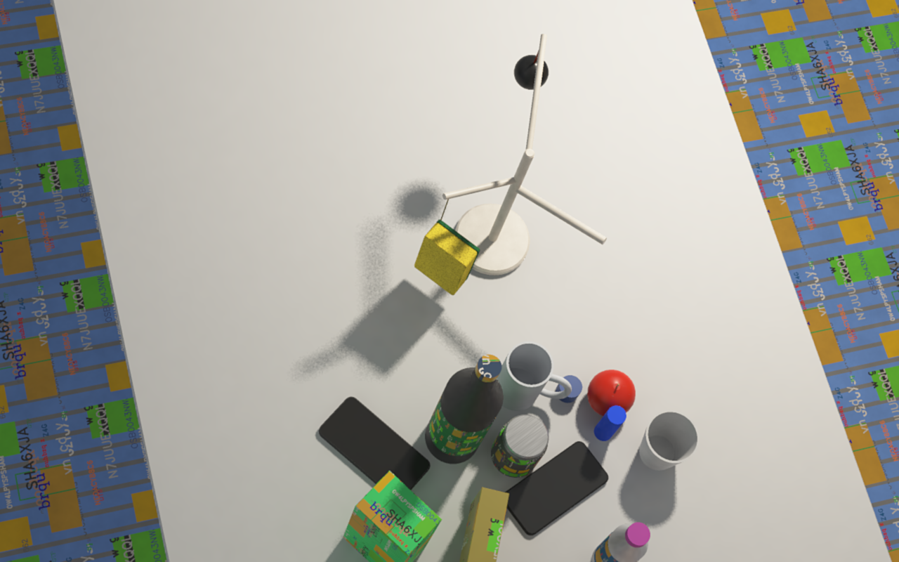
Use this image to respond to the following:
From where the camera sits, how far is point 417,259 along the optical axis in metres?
2.281

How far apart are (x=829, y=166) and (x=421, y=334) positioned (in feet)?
4.937

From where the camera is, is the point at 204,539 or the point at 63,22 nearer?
the point at 204,539

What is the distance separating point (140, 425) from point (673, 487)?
0.738 metres

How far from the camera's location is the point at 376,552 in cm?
212.9

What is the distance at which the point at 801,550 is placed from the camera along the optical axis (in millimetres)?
2289

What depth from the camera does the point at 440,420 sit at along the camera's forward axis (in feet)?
7.060

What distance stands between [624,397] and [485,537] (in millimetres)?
293

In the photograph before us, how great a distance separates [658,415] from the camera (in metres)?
2.250

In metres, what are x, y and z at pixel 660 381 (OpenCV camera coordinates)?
(0.301, 0.143, 2.353)

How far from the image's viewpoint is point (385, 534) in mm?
2038

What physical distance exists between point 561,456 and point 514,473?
0.079m

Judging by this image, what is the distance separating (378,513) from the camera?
6.714ft

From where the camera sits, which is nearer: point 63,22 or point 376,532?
point 376,532

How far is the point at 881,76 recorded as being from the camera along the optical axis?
363.1 cm

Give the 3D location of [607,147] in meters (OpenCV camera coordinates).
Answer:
(0.237, -0.201, 2.483)

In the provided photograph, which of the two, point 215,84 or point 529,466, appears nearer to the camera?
point 529,466
